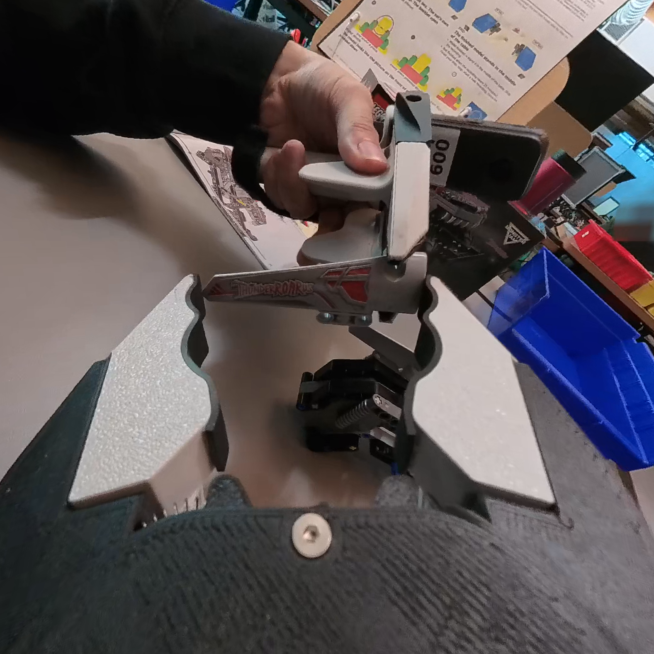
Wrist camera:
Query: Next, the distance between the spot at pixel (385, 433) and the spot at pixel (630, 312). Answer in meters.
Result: 2.022 m
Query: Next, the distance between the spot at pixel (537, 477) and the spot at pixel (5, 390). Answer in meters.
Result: 0.197 m
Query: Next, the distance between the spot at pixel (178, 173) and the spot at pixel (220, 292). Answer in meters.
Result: 0.234 m
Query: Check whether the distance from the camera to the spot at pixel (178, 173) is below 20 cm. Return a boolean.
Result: false
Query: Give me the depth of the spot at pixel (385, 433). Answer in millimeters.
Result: 221 mm
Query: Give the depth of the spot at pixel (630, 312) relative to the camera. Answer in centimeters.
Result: 166.7 cm
